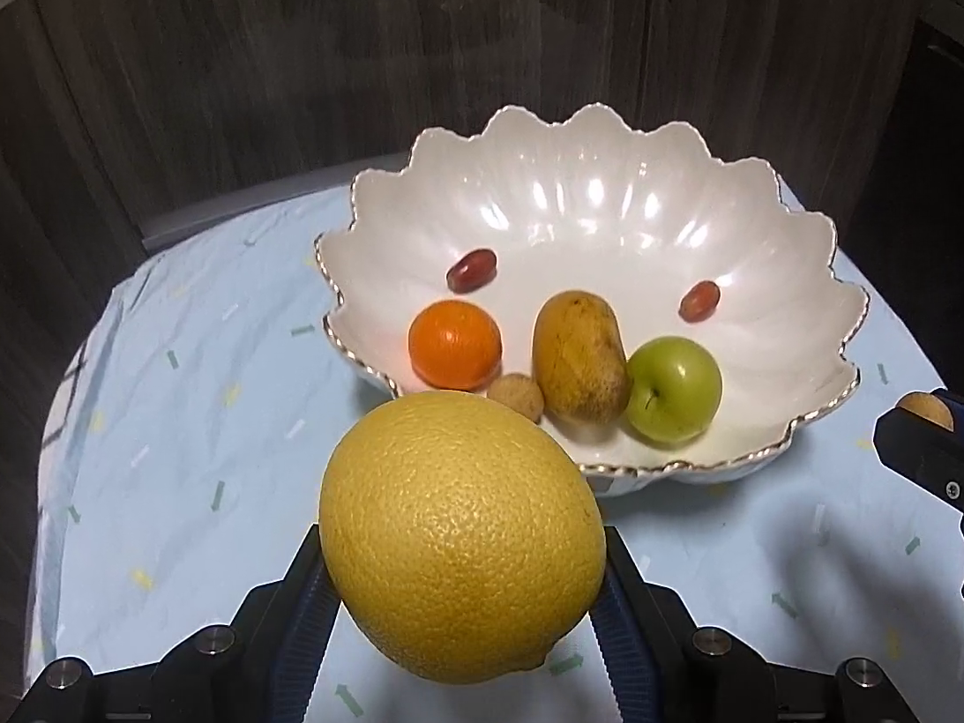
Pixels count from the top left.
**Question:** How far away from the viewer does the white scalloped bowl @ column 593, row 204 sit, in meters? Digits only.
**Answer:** 0.343

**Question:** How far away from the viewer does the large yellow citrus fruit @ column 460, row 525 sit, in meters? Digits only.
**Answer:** 0.086

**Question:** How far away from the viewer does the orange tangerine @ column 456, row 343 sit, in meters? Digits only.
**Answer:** 0.251

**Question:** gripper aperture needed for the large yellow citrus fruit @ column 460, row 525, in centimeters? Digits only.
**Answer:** 5.5

